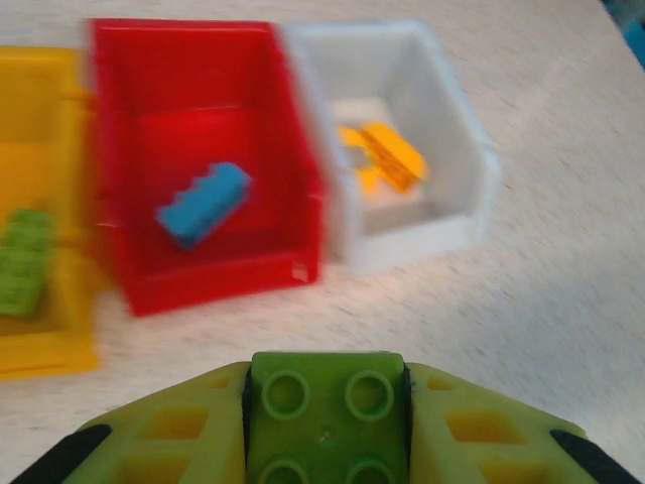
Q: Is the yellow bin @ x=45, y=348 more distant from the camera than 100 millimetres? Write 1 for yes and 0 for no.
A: 1
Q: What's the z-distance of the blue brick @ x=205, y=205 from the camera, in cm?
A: 25.9 centimetres
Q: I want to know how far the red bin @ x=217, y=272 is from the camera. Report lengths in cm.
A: 23.5 centimetres
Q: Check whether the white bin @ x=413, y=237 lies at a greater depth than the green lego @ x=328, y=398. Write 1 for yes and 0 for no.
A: 1
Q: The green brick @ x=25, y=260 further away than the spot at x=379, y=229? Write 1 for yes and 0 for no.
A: 0
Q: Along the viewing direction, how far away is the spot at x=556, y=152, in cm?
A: 41.0 centimetres
